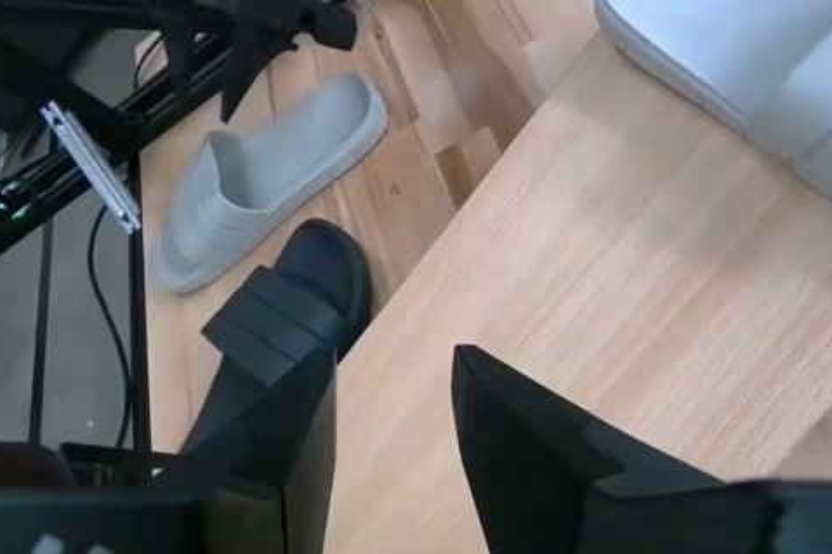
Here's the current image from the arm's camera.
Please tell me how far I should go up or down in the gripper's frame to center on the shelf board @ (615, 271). down 4.2 cm
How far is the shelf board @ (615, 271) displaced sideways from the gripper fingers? right 12.4 cm
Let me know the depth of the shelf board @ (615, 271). around 28.1 cm
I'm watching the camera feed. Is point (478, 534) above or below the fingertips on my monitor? below
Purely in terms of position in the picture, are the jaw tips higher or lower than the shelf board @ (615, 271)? lower
